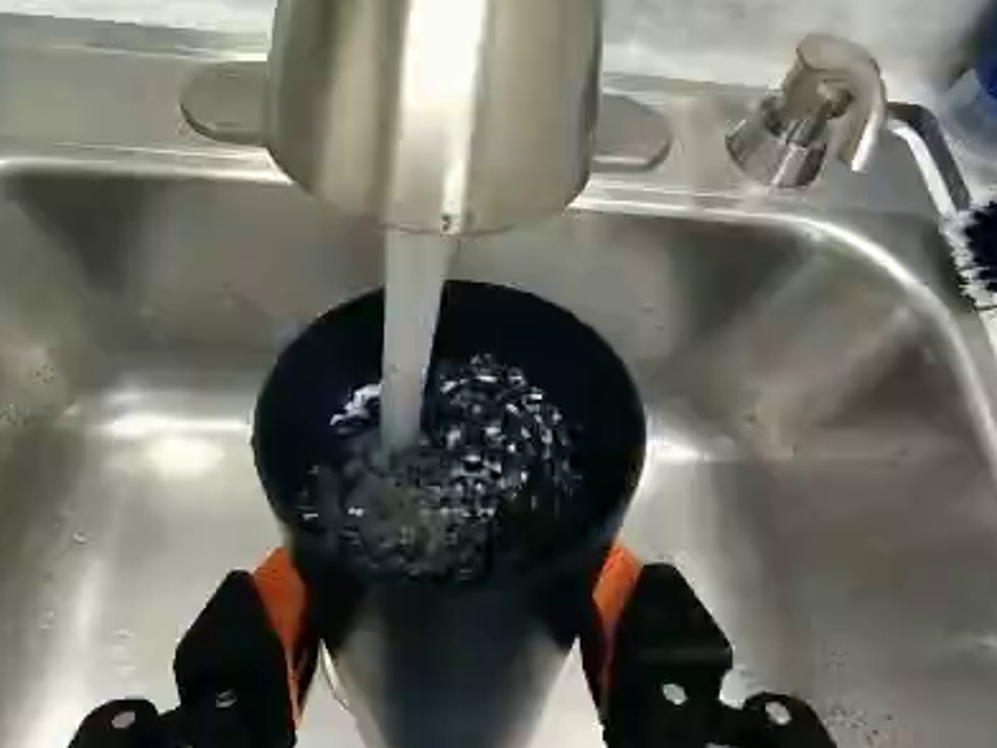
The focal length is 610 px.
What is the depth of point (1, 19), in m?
0.329
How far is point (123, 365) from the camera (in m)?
0.419
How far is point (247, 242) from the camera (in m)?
0.340
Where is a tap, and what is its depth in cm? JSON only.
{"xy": [433, 62], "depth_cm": 7.8}
